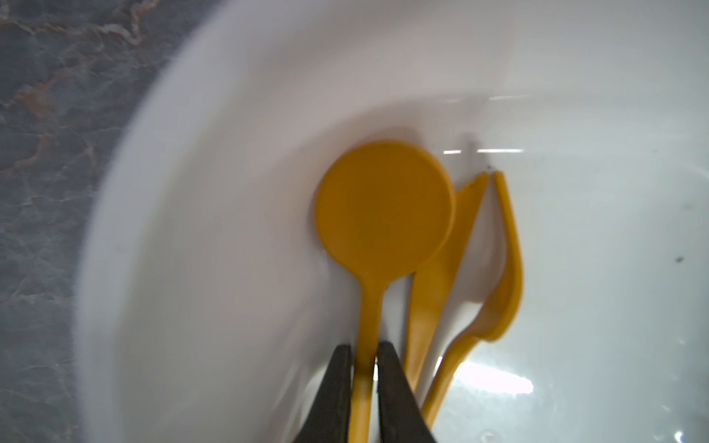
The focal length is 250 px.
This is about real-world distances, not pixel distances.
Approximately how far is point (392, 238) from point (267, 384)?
0.273 ft

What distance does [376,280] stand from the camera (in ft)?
0.274

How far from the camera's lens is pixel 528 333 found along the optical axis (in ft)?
0.297

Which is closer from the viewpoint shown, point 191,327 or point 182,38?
point 182,38

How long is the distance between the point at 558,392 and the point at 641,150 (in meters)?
0.083

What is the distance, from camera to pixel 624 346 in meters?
0.088

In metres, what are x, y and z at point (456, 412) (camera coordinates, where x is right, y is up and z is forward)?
(0.039, -0.073, 0.100)

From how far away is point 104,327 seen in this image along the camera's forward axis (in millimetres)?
109

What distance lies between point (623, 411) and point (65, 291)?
0.749 feet

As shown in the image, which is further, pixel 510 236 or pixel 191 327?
pixel 191 327

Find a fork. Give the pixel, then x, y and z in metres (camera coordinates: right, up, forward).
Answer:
(506,276), at (0.050, -0.018, 0.085)

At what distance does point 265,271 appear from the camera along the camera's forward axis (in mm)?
96

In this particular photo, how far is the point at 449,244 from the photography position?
0.084 meters

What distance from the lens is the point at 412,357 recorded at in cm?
9.3

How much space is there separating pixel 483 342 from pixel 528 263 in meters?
0.032

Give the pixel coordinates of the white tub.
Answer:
(214,192)

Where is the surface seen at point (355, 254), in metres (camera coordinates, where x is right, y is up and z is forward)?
(-0.001, -0.011, 0.082)

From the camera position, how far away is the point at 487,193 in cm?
8.0

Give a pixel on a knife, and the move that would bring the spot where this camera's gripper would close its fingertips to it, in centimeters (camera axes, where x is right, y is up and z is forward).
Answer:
(437,276), offset (2.8, 3.2, -0.7)

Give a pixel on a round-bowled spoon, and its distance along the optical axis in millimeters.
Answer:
(385, 207), 78 millimeters
